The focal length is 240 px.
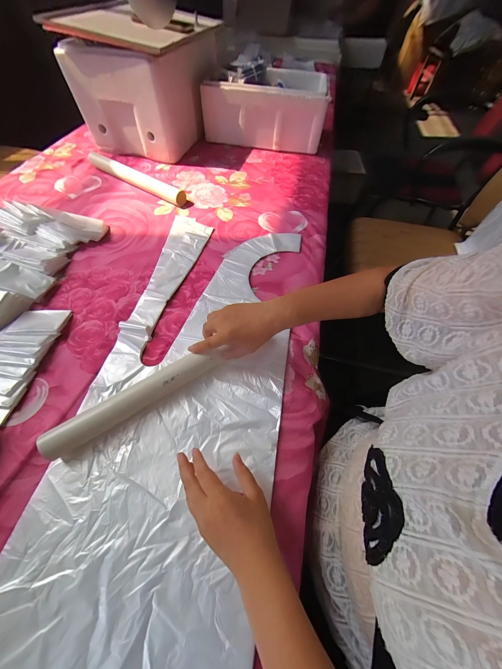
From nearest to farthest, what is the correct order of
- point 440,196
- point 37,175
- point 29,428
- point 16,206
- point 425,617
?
point 425,617 → point 29,428 → point 16,206 → point 37,175 → point 440,196

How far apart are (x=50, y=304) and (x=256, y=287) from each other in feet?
1.343

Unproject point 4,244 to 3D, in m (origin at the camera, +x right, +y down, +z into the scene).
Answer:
(-0.545, -0.199, 0.535)

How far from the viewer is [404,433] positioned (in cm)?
24.3

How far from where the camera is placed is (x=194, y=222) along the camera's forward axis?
0.610 meters

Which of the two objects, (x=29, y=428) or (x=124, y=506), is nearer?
(x=124, y=506)

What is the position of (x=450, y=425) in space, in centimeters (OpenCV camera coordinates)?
(17.2, 7.8, 20.9)

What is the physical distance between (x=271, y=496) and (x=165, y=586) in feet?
0.495

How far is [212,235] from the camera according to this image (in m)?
0.594

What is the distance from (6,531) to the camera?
0.973 feet

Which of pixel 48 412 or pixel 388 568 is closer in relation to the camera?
pixel 388 568

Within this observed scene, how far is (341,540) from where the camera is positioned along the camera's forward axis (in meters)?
0.307

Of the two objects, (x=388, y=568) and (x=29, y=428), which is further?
(x=29, y=428)

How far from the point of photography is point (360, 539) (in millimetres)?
278

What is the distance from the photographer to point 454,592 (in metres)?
0.161

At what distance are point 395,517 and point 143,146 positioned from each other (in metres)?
0.999

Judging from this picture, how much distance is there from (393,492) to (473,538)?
6.6 centimetres

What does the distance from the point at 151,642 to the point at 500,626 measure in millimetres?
310

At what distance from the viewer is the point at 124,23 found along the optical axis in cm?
63.5

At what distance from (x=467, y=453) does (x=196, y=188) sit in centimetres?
79.2

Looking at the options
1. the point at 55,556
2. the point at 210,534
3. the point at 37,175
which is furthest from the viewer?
the point at 37,175

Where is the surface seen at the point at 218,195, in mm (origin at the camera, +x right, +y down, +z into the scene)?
(-93, -391, 682)

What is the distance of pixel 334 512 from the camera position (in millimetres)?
336
